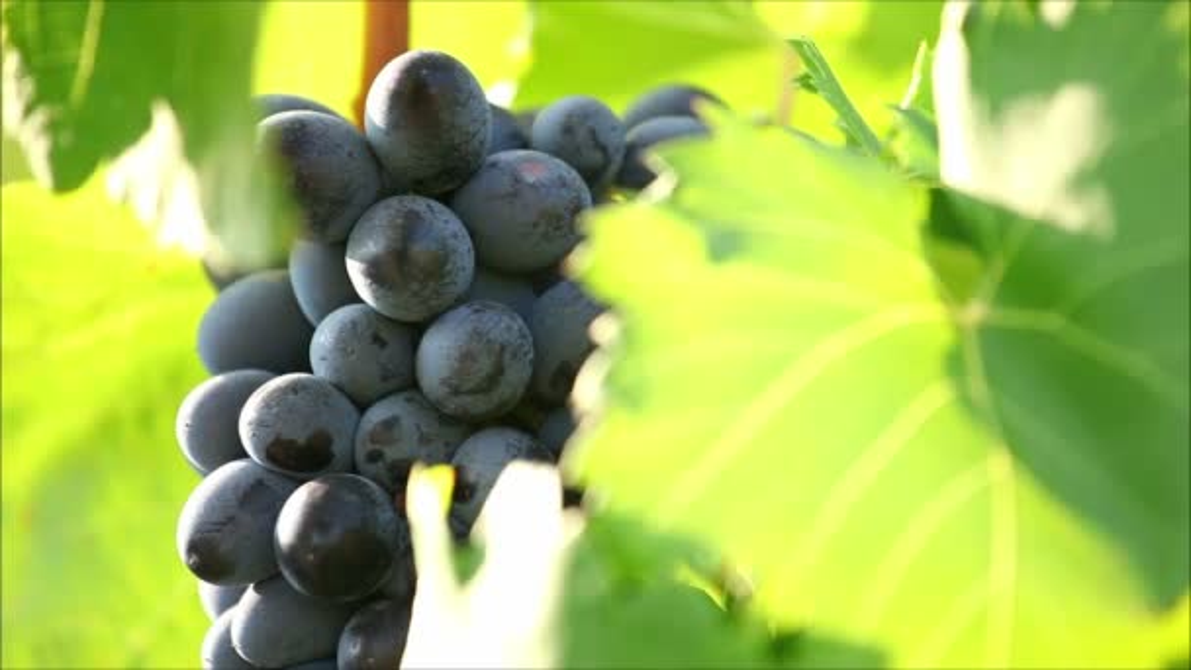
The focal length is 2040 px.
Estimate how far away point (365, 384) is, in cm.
30.5
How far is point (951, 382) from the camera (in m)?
0.24
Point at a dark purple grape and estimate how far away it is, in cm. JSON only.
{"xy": [428, 120], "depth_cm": 29.9}
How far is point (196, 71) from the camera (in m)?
0.29
